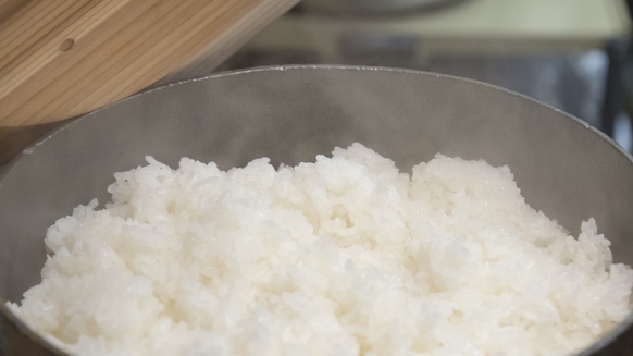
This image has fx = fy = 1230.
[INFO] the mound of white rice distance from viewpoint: 0.548 meters
